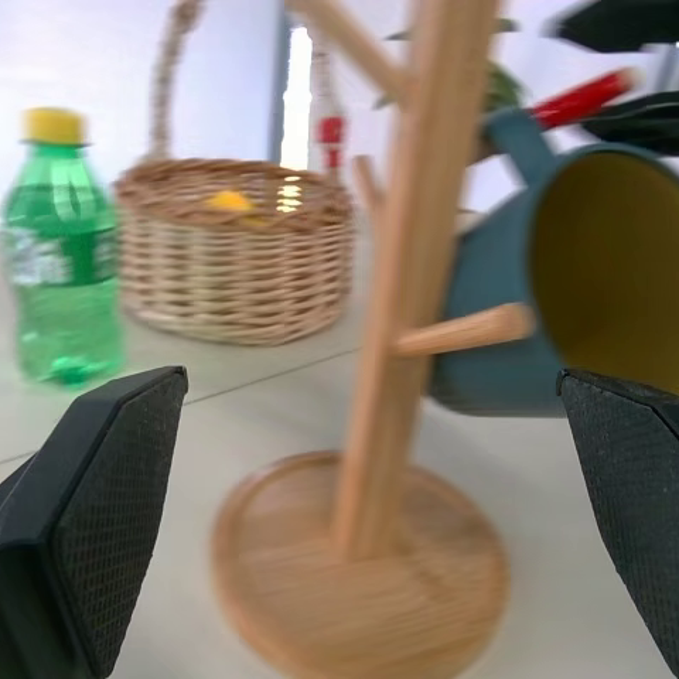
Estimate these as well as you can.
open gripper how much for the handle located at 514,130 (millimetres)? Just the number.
14
